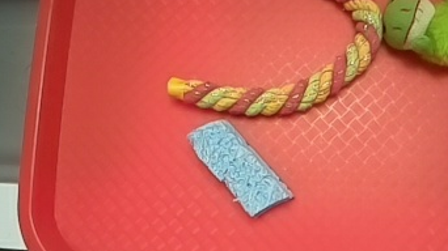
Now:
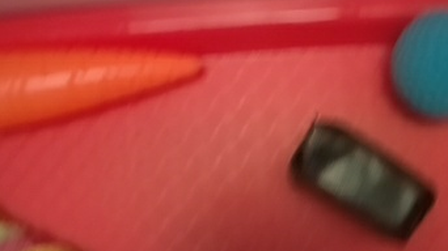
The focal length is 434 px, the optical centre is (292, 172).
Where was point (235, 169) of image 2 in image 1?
out of view
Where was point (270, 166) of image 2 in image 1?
out of view
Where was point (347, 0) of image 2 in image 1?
out of view
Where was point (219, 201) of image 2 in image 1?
out of view
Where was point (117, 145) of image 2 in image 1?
out of view
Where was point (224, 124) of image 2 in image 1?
out of view
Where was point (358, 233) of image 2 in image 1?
out of view
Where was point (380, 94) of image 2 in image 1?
out of view
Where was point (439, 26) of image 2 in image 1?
out of view
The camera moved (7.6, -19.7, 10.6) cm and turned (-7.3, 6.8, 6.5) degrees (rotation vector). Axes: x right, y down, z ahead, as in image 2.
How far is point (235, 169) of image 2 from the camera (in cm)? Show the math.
Same point in image 1: out of view, so can't triangulate
Estimated depth ≈ 18.0 cm
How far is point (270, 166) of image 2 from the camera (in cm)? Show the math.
Same point in image 1: out of view, so can't triangulate
Estimated depth ≈ 18.1 cm
